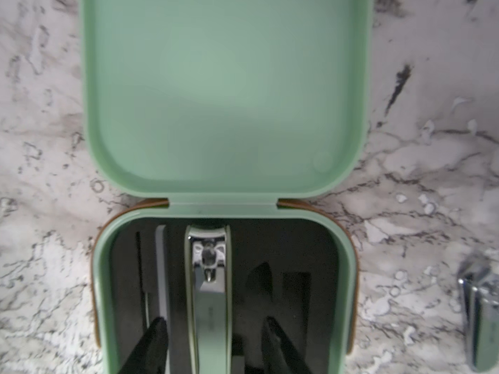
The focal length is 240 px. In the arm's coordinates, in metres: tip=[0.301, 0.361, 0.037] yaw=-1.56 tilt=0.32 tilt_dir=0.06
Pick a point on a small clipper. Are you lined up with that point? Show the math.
Small clipper: pixel (483, 292)
Going straight down, the gripper lands at: (218, 316)
Error right in the picture ≈ 0.130 m
Error up in the picture ≈ 0.006 m
Picture right, in the arm's axes = (cos(yaw), sin(yaw)) = (cos(-1.56), sin(-1.56)) = (0.011, -1.000)
Picture up, in the arm's axes = (-sin(yaw), cos(yaw)) = (1.000, 0.011)
Move = error right × picture right + error up × picture up = 0.130 × (0.011, -1.000) + 0.006 × (1.000, 0.011) = (0.007, -0.130) m
Target = tip + move = (0.301, 0.361) + (0.007, -0.130) = (0.308, 0.231) m
Distance to move = √(0.007² + (-0.130)²) = 0.130 m
Lined up (within 0.02 m)? 0.130 ≥ 0.02, so no
